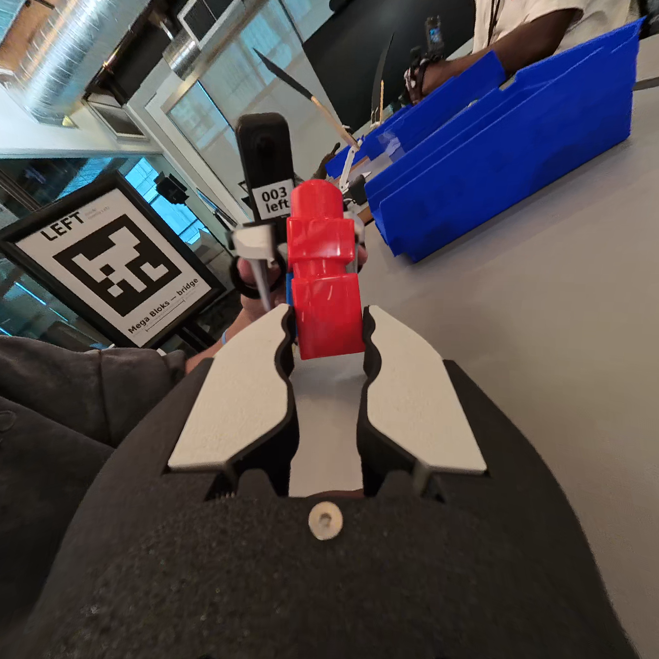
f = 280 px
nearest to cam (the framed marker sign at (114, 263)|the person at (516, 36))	framed marker sign
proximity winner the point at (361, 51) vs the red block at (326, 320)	red block at (326, 320)
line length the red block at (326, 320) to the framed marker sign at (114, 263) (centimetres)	63
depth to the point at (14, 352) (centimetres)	35
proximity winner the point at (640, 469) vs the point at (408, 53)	point at (640, 469)
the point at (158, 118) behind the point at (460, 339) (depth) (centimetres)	380
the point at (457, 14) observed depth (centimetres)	272
